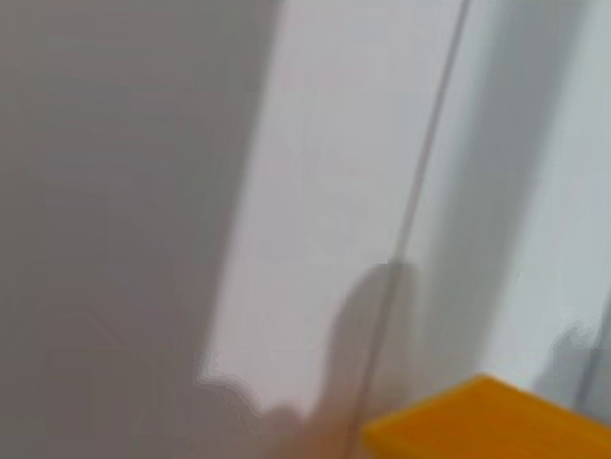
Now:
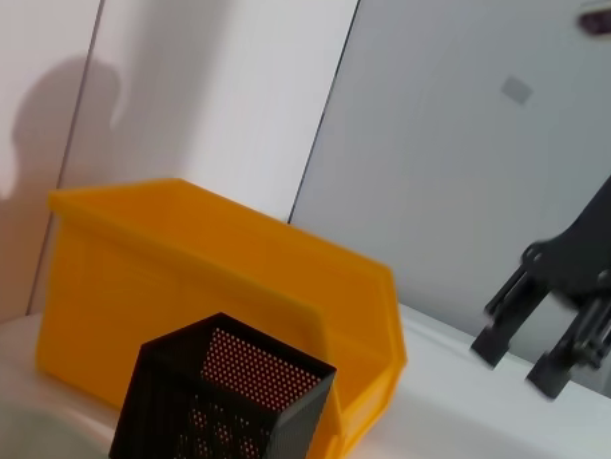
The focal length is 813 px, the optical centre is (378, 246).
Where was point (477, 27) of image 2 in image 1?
out of view
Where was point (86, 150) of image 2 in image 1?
[387, 355]
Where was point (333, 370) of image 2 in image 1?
out of view
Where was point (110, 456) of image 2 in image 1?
out of view
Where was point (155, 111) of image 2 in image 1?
[453, 299]
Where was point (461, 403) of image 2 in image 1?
out of view
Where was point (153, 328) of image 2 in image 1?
out of view
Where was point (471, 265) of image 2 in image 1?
out of view
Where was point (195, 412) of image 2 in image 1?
out of view
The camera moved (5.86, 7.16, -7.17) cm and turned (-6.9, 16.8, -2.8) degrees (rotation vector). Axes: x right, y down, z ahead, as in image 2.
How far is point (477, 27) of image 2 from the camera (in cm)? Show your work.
Match in image 1: out of view, so can't triangulate
Estimated depth ≈ 86.7 cm
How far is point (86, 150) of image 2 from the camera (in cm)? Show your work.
Match in image 1: (387, 355)
Lens distortion: small
With the camera's turn undone = (387, 355) rotated by (6.9, -16.8, 2.8) degrees = (140, 253)
Parallax in y = 253 − 150 = 103 px
Pixels from centre = 253 − 246 = 7 px
Depth = (focal length × move down − pixels from centre × move ahead) ÷ parallax = (813 × 7.16 − 7 × (-7.17)) ÷ 103 = (5821.08 − (-50.19)) ÷ 103 = 5871.27 ÷ 103 = 57.0 cm
